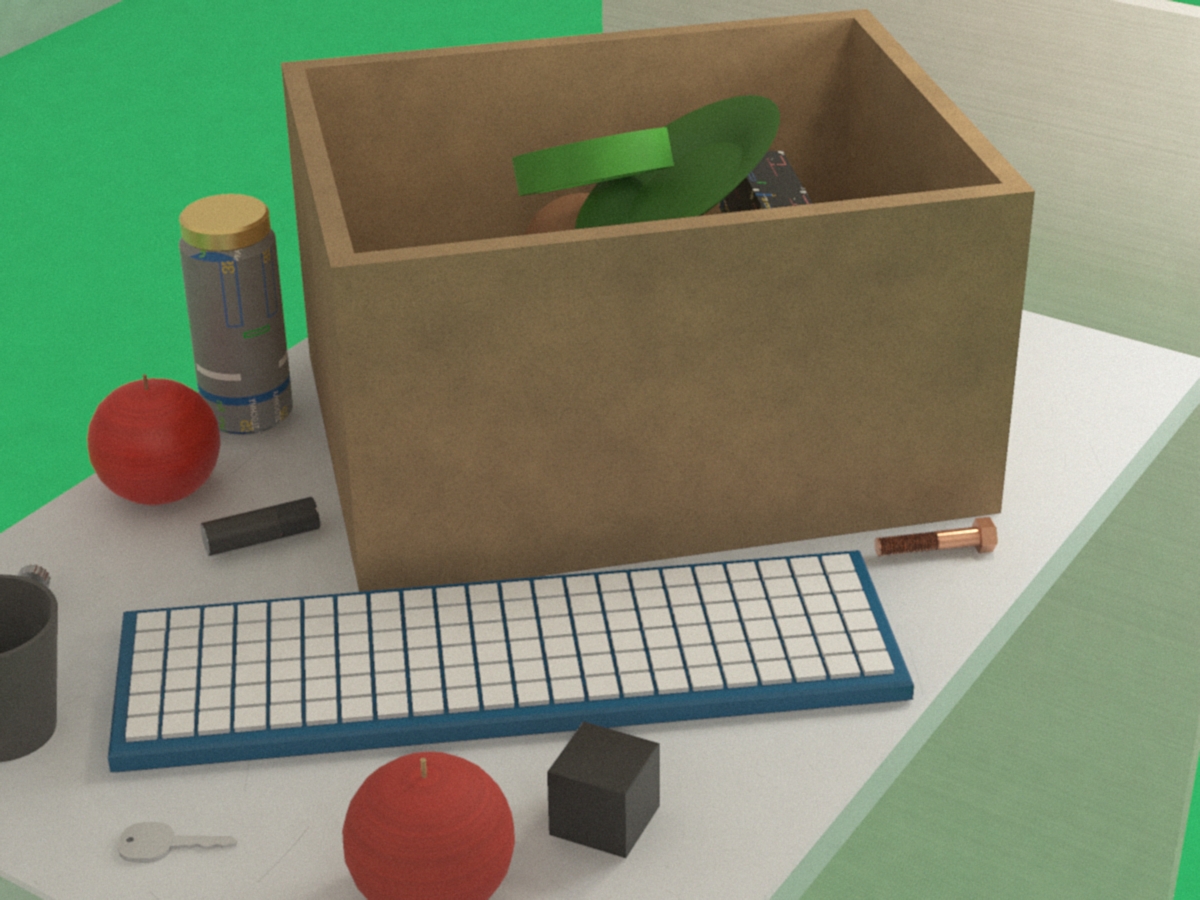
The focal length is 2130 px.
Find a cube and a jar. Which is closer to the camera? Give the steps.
Cube: at (604, 789), depth: about 104.8 cm
Jar: at (236, 312), depth: about 136.0 cm
Depths: 104.8 < 136.0
Closer to the camera: cube
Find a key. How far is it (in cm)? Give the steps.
Pixel: (161, 842)
Edges: (119, 842), (236, 842)
Span in the image = 236 - 119 = 117 px
Physical span: about 5.9 cm
Depth = focal length * physical span / span in the image = 2130 * 5.9 / 117 = 107.4 cm
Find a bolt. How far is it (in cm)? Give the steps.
Pixel: (942, 539)
Edges: (875, 547), (996, 533)
Span in the image = sqrt((996 - 875)^2 + (547 - 533)^2) = 122 px
Physical span: about 7.3 cm
Depth = focal length * physical span / span in the image = 2130 * 7.3 / 122 = 127.5 cm
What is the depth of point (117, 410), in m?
1.307
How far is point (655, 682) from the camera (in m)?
1.164
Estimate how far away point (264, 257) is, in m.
1.354
